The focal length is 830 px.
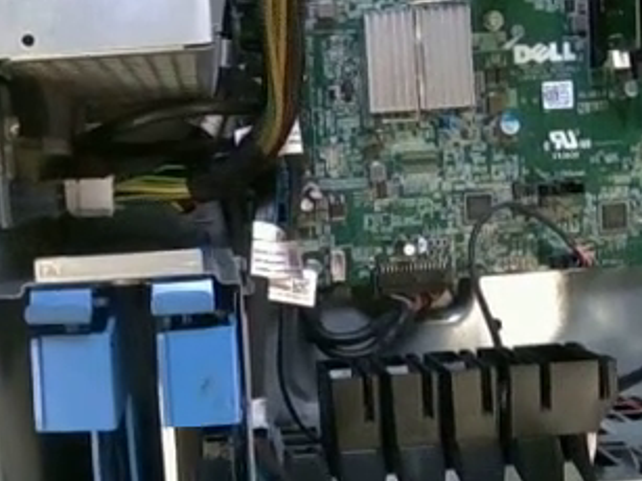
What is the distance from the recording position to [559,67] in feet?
1.205

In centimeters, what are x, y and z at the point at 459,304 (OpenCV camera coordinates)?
(6.1, 2.9, 38.7)

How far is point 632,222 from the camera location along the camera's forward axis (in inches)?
14.88

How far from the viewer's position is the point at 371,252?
0.362 meters

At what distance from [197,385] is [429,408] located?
104mm

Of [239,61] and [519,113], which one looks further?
[519,113]

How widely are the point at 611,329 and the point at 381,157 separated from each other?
13.5 centimetres

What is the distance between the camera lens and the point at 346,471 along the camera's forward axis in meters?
0.289

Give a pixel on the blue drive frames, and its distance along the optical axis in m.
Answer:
[199,377], 0.218 m

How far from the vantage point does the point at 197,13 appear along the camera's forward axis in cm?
20.1

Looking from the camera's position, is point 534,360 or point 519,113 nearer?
point 534,360

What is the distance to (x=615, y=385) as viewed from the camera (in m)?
0.301

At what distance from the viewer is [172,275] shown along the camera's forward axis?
0.216m

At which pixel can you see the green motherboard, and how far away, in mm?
[473,122], 364 mm

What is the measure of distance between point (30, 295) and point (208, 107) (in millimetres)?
91

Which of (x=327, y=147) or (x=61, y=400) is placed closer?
(x=61, y=400)

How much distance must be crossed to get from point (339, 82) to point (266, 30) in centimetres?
8.7

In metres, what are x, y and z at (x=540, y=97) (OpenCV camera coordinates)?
(0.092, -0.061, 0.367)

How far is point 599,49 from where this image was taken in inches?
14.21
